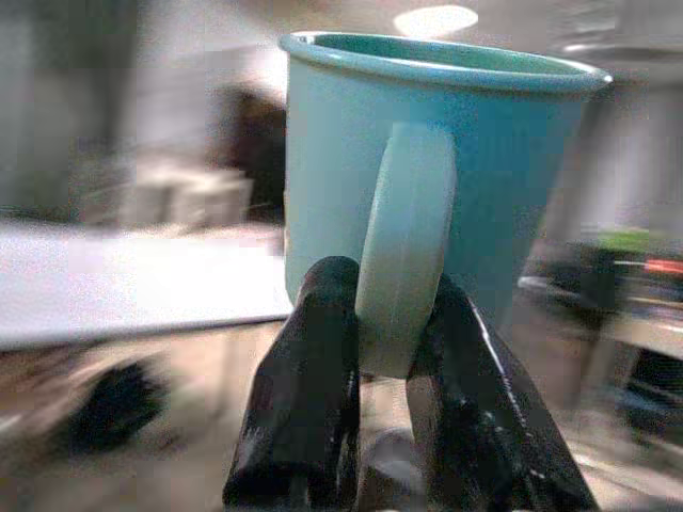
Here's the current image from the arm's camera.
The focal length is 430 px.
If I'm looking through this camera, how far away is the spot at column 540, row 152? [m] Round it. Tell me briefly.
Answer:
Its depth is about 0.09 meters.
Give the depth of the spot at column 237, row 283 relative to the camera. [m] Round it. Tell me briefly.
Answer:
It's about 0.95 meters away.
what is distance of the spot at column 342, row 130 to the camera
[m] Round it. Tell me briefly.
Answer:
Maybe 0.09 meters.
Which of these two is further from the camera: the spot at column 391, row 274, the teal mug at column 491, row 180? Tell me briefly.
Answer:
The teal mug at column 491, row 180 is further.
